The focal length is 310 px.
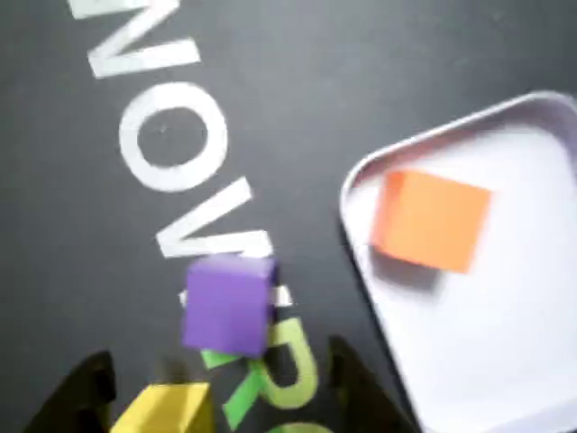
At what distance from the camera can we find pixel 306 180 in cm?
10.9

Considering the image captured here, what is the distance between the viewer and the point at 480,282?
0.11 metres

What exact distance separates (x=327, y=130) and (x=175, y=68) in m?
0.06

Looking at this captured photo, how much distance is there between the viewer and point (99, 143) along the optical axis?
112 millimetres

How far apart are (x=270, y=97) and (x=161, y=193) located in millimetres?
51

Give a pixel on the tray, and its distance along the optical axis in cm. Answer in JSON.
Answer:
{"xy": [505, 361], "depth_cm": 10.9}

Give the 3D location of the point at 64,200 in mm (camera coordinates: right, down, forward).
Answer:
(-81, -7, 114)

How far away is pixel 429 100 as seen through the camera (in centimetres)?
10.4

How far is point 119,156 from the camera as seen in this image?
11.2 centimetres

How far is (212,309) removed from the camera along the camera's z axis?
0.09 metres

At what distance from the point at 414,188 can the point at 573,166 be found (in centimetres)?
6.2

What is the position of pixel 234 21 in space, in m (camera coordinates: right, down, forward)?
(-0.018, -0.067, 0.106)

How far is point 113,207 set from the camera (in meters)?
0.11

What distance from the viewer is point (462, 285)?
0.11 metres

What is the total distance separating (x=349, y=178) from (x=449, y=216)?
0.03 m
